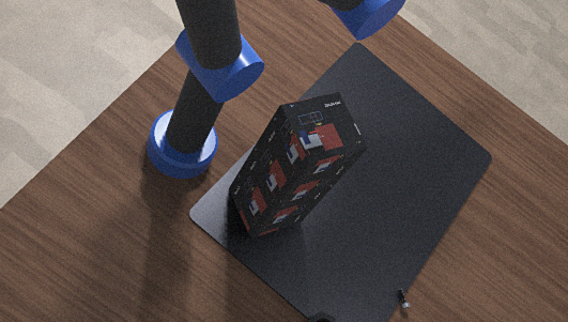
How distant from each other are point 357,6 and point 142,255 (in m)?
0.356

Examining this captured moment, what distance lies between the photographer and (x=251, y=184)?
779mm

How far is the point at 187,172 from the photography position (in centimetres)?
81.1

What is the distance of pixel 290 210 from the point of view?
2.553ft

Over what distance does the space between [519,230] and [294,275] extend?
351 mm

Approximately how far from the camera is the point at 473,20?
7.526 ft

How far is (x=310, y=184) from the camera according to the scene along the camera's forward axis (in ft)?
2.367

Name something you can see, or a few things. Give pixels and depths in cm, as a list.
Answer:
- box (295, 163): 68.1 cm

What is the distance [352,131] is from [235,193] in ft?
0.625

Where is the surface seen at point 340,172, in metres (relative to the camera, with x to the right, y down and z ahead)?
(0.059, 0.012, 0.730)

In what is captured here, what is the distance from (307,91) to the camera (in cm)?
94.7

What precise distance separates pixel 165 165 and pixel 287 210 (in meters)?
0.150

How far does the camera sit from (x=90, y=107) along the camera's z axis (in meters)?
1.684

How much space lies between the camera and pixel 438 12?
2254 mm

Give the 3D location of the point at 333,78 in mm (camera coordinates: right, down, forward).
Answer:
(68, -114, 972)
